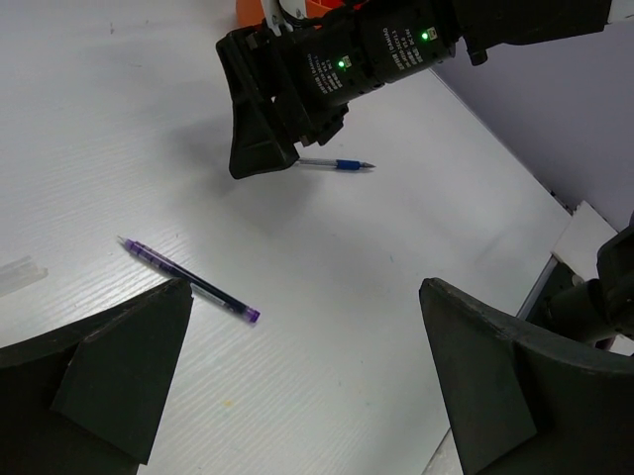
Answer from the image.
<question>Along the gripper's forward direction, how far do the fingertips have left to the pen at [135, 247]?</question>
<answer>~3.8 in</answer>
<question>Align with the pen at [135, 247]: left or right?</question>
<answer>Left</answer>
